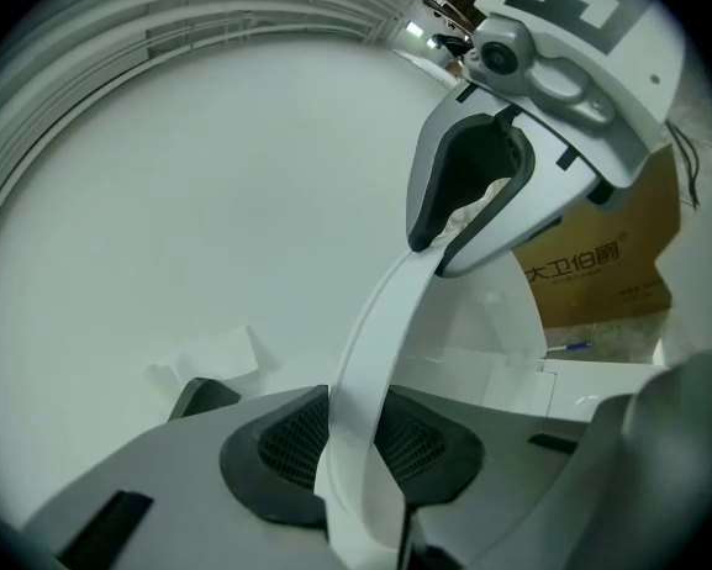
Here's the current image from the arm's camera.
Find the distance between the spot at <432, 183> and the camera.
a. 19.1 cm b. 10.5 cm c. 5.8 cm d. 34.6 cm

b. 10.5 cm

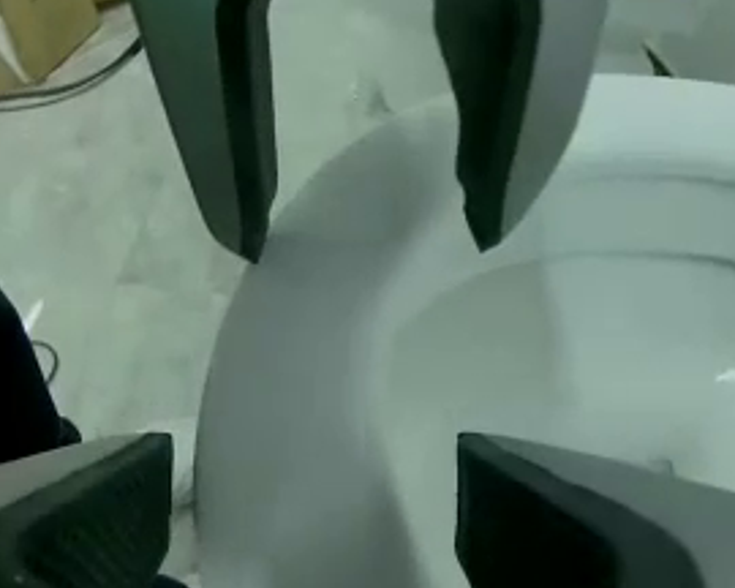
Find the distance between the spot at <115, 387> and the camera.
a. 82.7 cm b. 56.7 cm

b. 56.7 cm

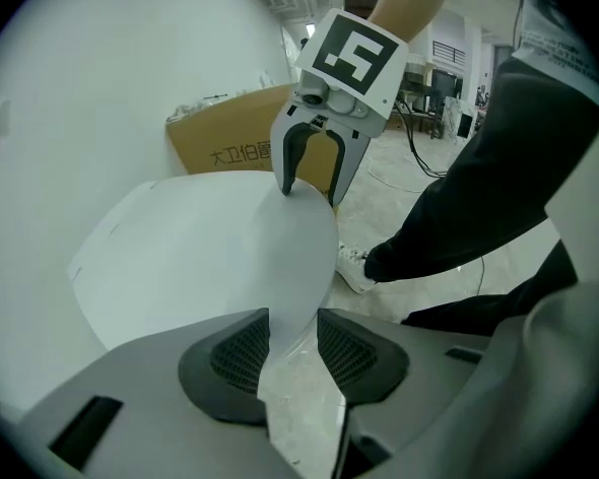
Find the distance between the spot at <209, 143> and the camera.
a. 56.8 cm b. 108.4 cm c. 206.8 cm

a. 56.8 cm

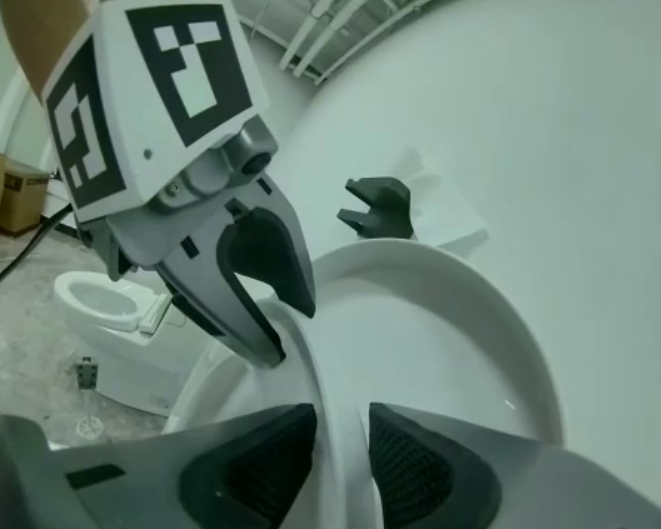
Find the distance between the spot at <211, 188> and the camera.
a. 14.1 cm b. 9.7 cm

b. 9.7 cm

